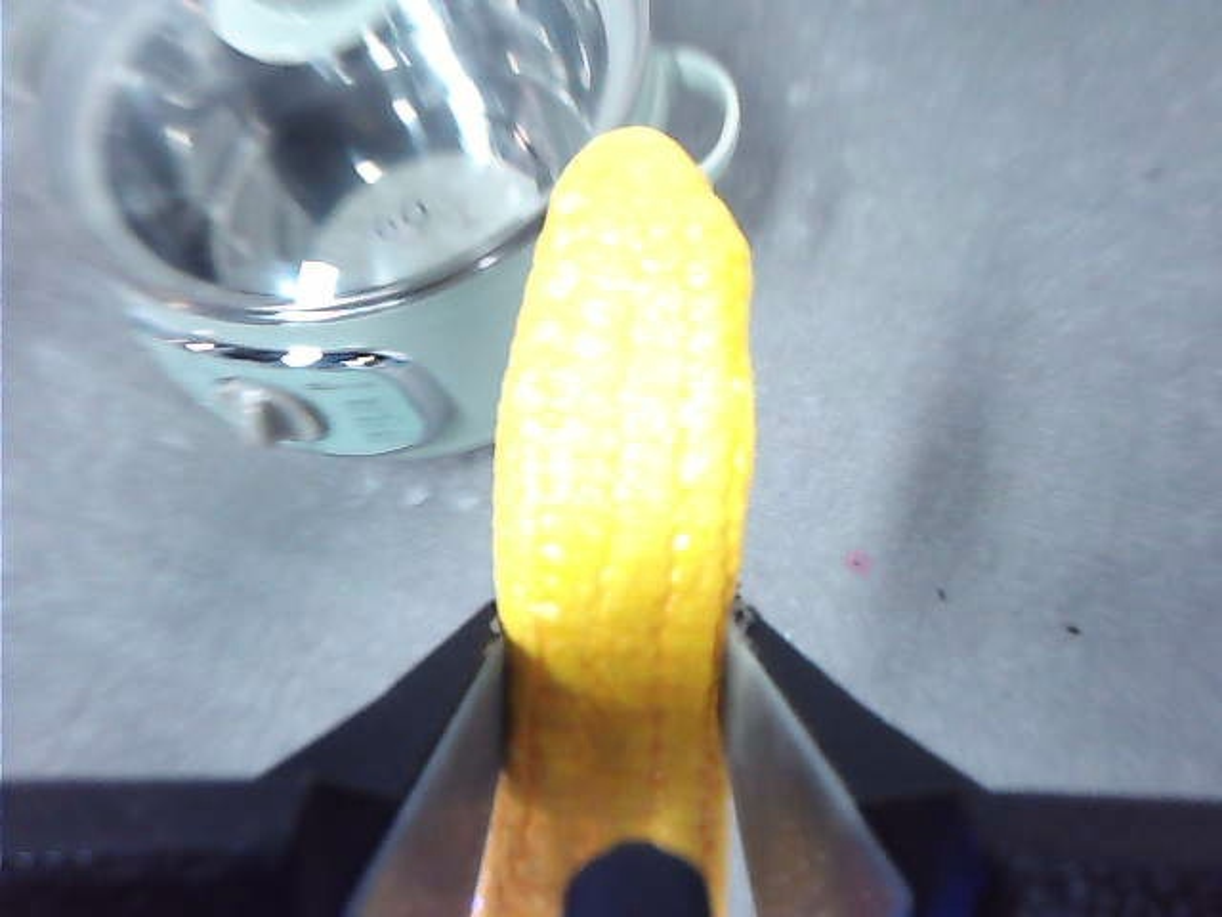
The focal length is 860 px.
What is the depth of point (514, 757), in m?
0.117
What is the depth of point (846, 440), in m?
0.396
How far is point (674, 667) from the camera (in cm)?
11.2
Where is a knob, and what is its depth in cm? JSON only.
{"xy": [264, 411], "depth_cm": 32.2}
